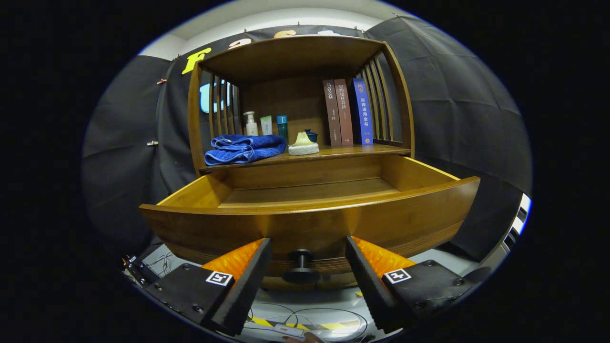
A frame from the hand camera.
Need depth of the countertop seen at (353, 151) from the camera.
About 342mm.
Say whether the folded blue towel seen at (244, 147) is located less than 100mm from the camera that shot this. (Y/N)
N.
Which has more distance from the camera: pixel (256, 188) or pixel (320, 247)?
Pixel (256, 188).
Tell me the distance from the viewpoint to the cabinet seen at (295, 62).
About 399mm.
